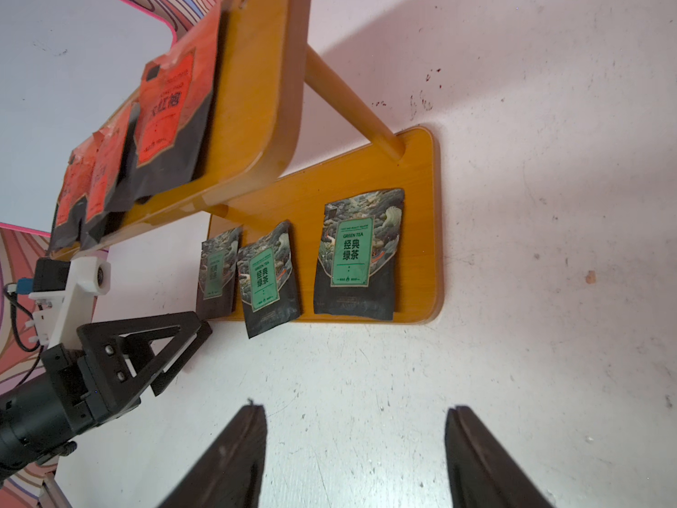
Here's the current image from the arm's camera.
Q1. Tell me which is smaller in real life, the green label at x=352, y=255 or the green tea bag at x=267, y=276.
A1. green label

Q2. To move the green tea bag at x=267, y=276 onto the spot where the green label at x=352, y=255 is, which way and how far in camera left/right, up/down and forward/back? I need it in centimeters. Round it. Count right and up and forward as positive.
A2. [+8, +2, -5]

